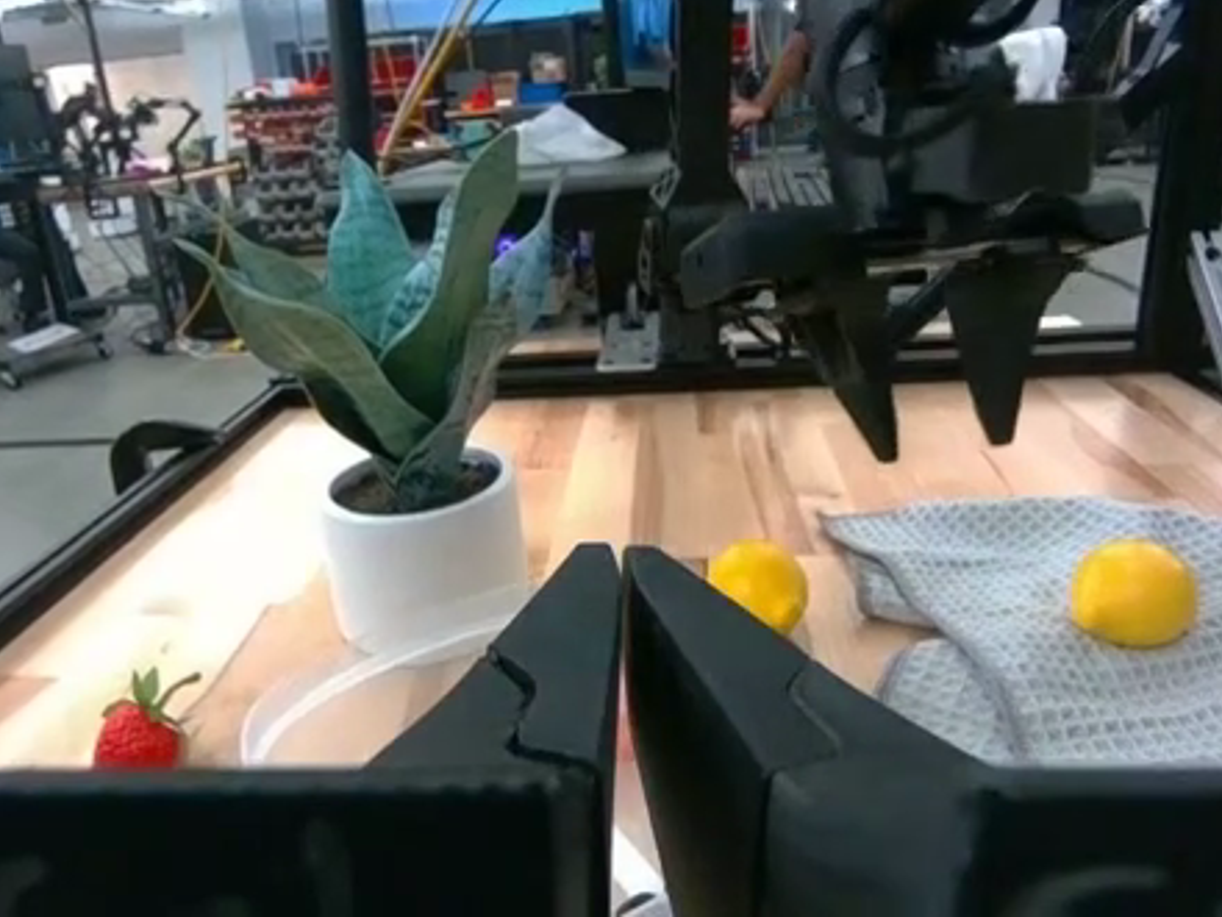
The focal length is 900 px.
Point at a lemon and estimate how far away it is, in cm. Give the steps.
Location: (1134, 593)
Opposite edges: (1134, 540), (1134, 646)
Size in pixels = 646 - 540 = 106 px
Actual size ≈ 4.2 cm
Depth = focal length × actual size / size in pixels = 900 × 4.2 / 106 = 35.7 cm
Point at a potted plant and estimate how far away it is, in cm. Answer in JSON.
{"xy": [395, 332], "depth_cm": 39.8}
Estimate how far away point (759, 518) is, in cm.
51.2
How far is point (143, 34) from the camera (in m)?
4.594
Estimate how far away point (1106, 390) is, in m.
0.642
